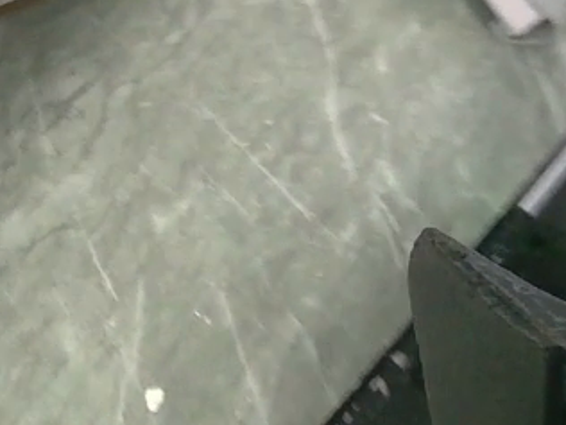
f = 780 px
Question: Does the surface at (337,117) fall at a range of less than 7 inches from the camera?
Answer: no

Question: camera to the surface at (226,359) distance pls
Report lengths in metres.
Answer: 0.379 metres

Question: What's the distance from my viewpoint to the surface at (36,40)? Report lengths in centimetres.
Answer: 34.6 centimetres

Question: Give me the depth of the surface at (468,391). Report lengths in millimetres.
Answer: 117 millimetres

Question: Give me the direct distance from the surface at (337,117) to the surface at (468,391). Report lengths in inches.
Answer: 11.9 inches

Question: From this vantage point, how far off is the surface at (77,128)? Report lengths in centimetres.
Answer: 35.3 centimetres

